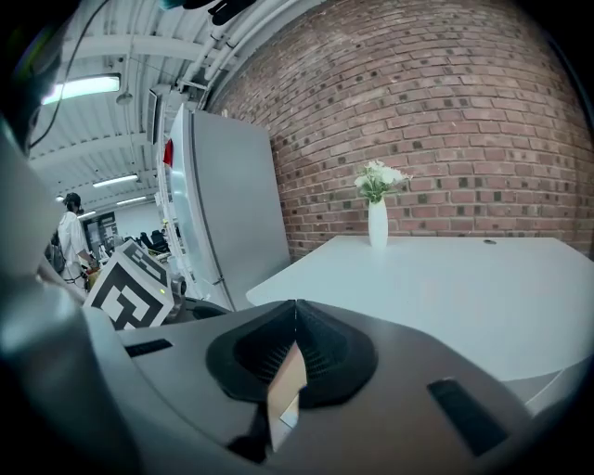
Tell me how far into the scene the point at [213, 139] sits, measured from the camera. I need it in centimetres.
It's roughly 52.3 cm from the lens.
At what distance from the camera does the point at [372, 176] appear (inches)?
Its depth is about 15.7 in.
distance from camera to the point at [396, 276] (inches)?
Close to 12.2 in.
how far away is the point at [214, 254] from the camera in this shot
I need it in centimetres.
Depth: 56.0 cm.
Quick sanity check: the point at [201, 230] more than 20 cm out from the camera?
yes
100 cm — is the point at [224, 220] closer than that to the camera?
yes
